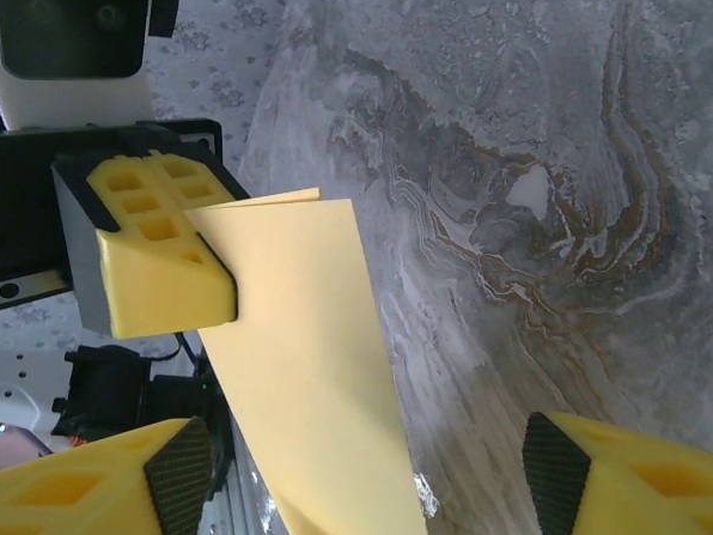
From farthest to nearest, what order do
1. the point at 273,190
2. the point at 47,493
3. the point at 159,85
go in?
the point at 159,85 → the point at 273,190 → the point at 47,493

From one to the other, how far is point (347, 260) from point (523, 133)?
0.120 metres

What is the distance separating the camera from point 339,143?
13.51 inches

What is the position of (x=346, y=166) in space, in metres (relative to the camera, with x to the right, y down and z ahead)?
(-0.007, -0.070, 0.324)

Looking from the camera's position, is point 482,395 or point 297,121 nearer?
point 482,395

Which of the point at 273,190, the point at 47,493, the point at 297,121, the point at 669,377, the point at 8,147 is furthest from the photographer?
the point at 273,190

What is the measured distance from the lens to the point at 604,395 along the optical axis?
132 mm

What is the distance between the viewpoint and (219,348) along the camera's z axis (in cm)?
15.6

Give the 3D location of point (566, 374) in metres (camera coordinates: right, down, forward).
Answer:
(0.065, 0.033, 0.144)

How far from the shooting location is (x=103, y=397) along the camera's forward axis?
43.8cm

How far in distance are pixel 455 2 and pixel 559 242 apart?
0.154 metres

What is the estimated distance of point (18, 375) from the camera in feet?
1.352

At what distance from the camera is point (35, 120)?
0.157 metres

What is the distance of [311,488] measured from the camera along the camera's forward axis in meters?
0.141

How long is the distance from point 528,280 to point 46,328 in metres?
0.802

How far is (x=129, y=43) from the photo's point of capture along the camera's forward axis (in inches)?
6.12

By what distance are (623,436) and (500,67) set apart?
0.167 m

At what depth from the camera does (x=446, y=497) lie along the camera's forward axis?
0.181m

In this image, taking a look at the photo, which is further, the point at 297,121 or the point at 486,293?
the point at 297,121

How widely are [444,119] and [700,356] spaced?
0.509 feet

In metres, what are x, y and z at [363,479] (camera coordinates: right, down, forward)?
(0.002, 0.053, 0.117)

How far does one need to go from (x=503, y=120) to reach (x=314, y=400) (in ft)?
0.451

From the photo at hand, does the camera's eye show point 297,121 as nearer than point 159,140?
No
